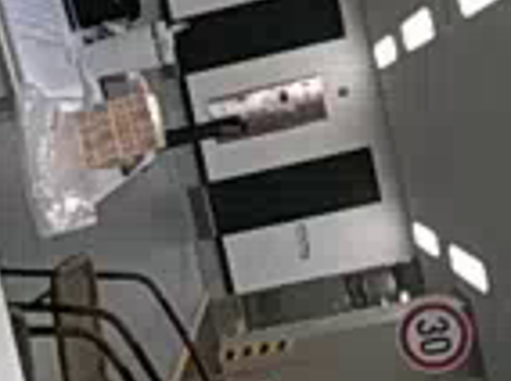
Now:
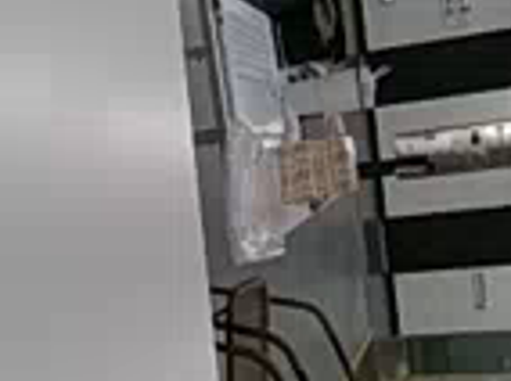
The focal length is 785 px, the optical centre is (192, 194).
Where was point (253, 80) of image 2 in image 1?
[42, 42]
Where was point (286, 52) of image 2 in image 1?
[77, 13]
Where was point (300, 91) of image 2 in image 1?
[97, 53]
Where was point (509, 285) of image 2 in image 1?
[328, 232]
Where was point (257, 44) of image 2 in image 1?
[42, 4]
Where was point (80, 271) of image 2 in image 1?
out of view
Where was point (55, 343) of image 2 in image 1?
out of view
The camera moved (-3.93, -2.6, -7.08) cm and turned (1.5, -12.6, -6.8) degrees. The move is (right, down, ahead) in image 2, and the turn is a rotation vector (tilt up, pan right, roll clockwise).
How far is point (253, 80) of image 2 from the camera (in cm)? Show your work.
In image 1: (42, 42)
Lens distortion: small
Without the rotation = (42, 42) rotated by (-1.5, 12.6, 6.8) degrees = (234, 59)
Shift in y = 59 - 80 = -21 px
Pixels from centre = 59 - 194 = -135 px
Depth = (focal length × move down - pixels from centre × move ahead) / shift = (785 × (-2.6) - (-135) × (-7.08)) / (-21) = (-2041 - 955.8) / (-21) = -2996.8 / (-21) = 142.7 cm
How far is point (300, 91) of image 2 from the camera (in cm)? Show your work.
In image 1: (97, 53)
Lens distortion: small
Without the rotation = (97, 53) rotated by (-1.5, 12.6, 6.8) degrees = (286, 74)
Shift in y = 74 - 91 = -17 px
Pixels from centre = 74 - 194 = -120 px
Depth = (focal length × move down - pixels from centre × move ahead) / shift = (785 × (-2.6) - (-120) × (-7.08)) / (-17) = (-2041 - 849.6) / (-17) = -2890.6 / (-17) = 170.0 cm
